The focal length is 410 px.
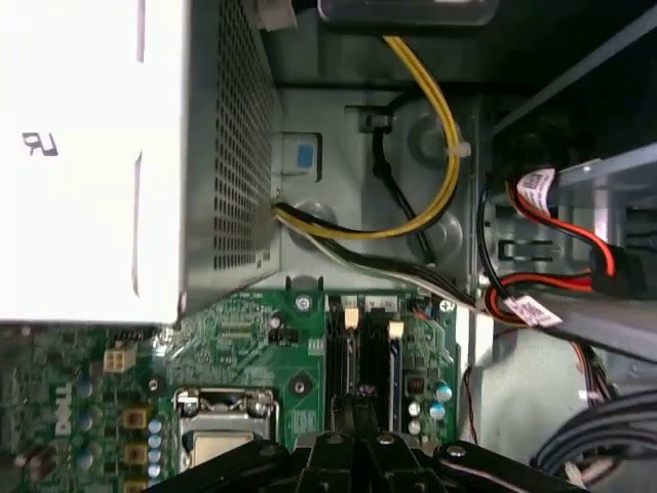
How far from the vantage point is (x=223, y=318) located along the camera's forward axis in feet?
0.69

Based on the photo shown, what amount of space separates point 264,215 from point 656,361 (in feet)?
0.43

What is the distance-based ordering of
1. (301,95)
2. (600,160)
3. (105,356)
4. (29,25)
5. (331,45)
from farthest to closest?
(301,95), (105,356), (331,45), (600,160), (29,25)

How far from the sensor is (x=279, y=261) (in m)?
0.22

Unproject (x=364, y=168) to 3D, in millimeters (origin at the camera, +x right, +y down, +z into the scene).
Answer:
(20, -45, 220)

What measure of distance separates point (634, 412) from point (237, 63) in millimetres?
180

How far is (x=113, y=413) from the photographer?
0.682 feet

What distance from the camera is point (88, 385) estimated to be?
0.21m

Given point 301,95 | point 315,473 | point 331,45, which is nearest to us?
point 315,473

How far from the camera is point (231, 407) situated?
0.20 meters

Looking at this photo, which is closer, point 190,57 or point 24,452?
point 190,57

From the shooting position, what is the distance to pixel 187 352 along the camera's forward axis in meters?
0.21

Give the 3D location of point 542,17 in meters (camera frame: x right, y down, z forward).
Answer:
(0.075, -0.081, 0.139)

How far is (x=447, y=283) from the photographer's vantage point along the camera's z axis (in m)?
0.20

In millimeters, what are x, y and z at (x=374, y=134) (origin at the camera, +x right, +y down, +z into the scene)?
(25, -64, 219)

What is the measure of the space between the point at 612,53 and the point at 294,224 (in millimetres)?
133

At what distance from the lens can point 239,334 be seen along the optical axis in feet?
0.69

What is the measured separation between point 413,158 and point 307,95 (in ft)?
0.22

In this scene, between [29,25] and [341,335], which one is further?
[341,335]

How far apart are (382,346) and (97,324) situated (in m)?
0.15

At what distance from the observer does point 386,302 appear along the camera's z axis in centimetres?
20.7

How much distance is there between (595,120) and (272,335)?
161 millimetres

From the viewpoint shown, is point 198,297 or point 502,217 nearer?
point 198,297
